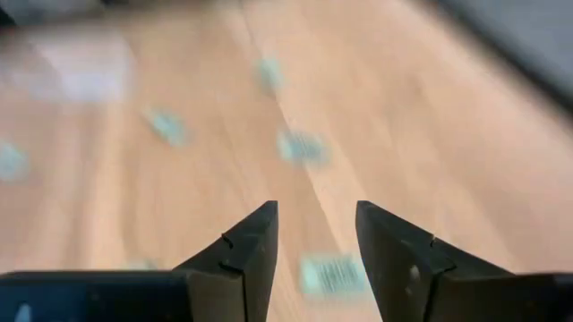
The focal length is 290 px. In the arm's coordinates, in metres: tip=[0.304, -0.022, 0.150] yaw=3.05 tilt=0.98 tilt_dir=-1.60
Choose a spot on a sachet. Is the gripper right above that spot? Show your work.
Sachet: pixel (333, 274)
Going straight down, the gripper lands at: (319, 295)
Error right in the picture ≈ 0.012 m
Error up in the picture ≈ 0.017 m
Picture right, in the arm's axes = (cos(yaw), sin(yaw)) = (cos(3.05), sin(3.05)) = (-0.996, 0.091)
Picture up, in the arm's axes = (-sin(yaw), cos(yaw)) = (-0.091, -0.996)
Move = error right × picture right + error up × picture up = 0.012 × (-0.996, 0.091) + 0.017 × (-0.091, -0.996) = (-0.013, -0.016) m
Target = tip + move = (0.304, -0.022) + (-0.013, -0.016) = (0.291, -0.038) m
Length of the move = √((-0.013)² + (-0.016)²) = 0.021 m
Lined up (within 0.02 m)? 0.021 ≥ 0.02, so no
